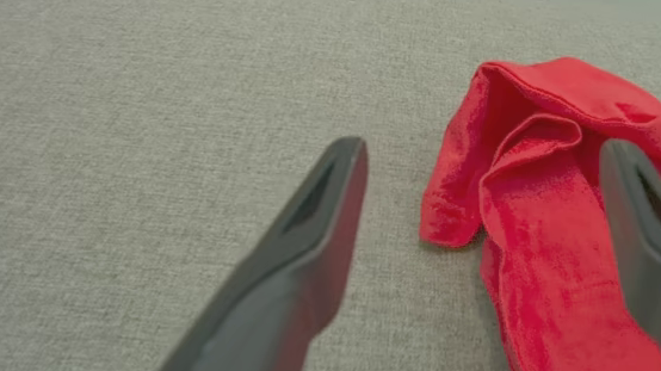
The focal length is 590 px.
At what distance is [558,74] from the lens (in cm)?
21.5

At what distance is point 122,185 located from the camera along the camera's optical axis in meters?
0.24

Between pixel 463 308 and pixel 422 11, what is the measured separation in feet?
0.71

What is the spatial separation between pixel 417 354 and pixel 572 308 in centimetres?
5.1

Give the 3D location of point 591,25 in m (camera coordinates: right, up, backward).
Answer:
(0.173, 0.107, -0.357)

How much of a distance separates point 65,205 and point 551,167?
0.571 feet

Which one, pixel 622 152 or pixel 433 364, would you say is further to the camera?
pixel 433 364

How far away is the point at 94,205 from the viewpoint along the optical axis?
0.23 m

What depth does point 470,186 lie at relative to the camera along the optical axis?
208 millimetres

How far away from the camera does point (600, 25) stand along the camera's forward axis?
35.8 cm

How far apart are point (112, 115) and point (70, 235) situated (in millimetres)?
65

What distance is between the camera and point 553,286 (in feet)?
0.58

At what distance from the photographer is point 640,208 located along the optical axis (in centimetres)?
7.8

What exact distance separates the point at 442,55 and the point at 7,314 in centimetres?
21.8

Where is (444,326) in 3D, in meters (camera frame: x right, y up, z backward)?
(0.038, -0.047, -0.194)

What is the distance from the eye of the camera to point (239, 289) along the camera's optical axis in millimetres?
79

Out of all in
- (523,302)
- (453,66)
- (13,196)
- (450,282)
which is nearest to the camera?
(523,302)

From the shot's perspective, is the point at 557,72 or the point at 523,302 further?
the point at 557,72

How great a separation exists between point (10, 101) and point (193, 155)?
89mm

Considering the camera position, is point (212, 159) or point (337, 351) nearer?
point (337, 351)

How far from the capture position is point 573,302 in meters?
0.17

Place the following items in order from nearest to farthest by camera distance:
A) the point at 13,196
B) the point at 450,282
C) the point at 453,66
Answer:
1. the point at 450,282
2. the point at 13,196
3. the point at 453,66

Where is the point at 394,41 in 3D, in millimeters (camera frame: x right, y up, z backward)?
(35, 81, -319)
